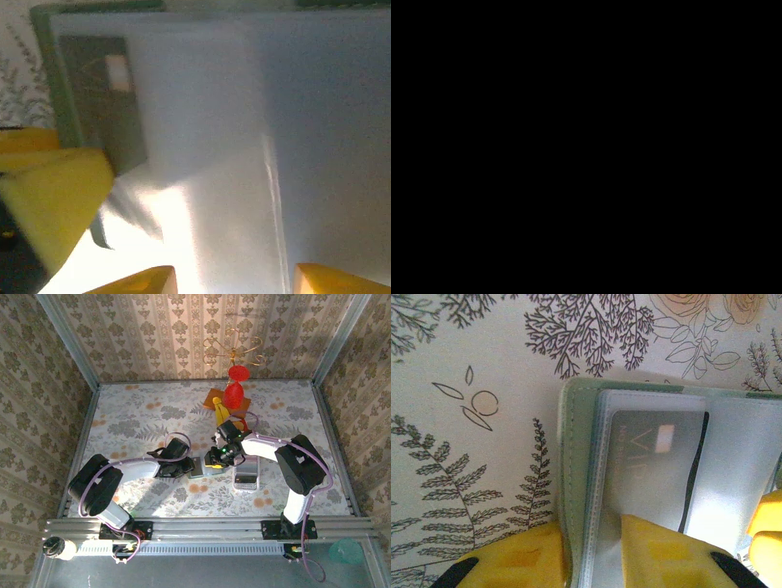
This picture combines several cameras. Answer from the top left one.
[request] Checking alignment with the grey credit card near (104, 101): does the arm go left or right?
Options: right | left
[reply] left
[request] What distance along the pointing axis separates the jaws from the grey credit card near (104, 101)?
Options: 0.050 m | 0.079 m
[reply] 0.050 m
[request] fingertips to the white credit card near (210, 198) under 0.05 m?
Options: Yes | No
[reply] Yes
